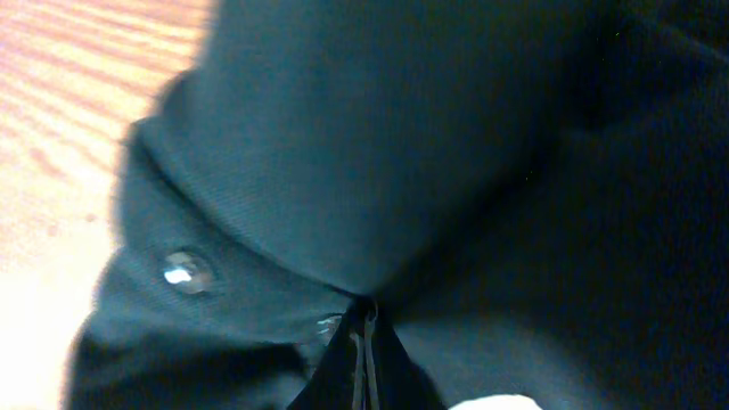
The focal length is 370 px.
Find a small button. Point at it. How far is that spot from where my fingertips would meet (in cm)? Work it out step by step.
Where the fingertips would meet: at (360, 339), depth: about 9.5 cm
Small button: at (188, 272), depth: about 14.8 cm
Forward = object depth - fingertip depth = 14.8 - 9.5 = 5.3 cm
Right of the fingertips: about -6.9 cm
Down from the fingertips: about -0.7 cm
Distance = sqrt(forward^2 + right^2 + down^2) = sqrt(5.3^2 + (-6.9)^2 + (-0.7)^2) = 8.7 cm
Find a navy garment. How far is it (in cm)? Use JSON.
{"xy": [449, 160], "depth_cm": 12.6}
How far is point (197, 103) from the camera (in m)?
0.14
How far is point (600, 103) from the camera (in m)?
0.12
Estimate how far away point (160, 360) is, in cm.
16.6
